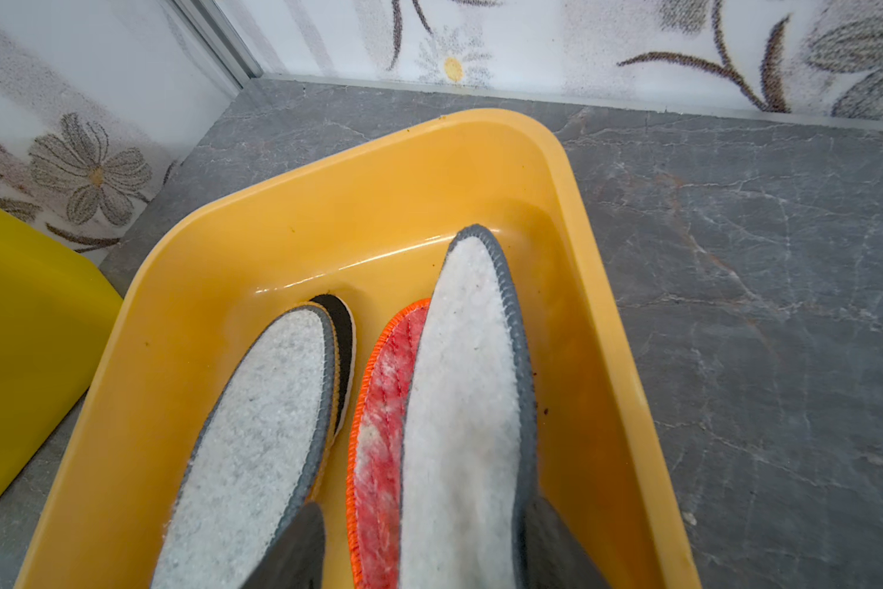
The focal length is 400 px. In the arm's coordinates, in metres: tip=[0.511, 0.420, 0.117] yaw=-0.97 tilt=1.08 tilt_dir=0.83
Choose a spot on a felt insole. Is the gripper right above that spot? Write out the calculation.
Felt insole: pixel (383, 393)
Going straight down, the gripper lands at: (502, 549)
Offset right in the image ≈ -0.041 m
Offset up in the image ≈ 0.056 m
Image right, in the arm's axes = (cos(yaw), sin(yaw)) = (cos(-0.97), sin(-0.97)) = (0.565, -0.825)
Image up, in the arm's axes = (-sin(yaw), cos(yaw)) = (0.825, 0.565)
Move = offset right × image right + offset up × image up = -0.041 × (0.565, -0.825) + 0.056 × (0.825, 0.565) = (0.023, 0.065) m
New position = tip + move = (0.511, 0.420) + (0.023, 0.065) = (0.534, 0.485) m
Distance to move = √(0.023² + 0.065²) = 0.069 m
Lined up (within 0.02 m)? 0.069 ≥ 0.02, so no
